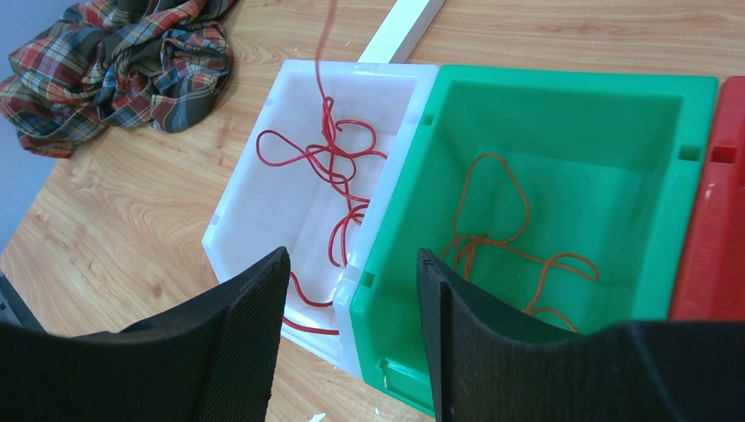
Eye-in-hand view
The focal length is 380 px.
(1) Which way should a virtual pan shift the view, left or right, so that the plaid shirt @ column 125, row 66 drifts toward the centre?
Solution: left
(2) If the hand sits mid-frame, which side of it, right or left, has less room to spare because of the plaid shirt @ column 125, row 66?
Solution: left
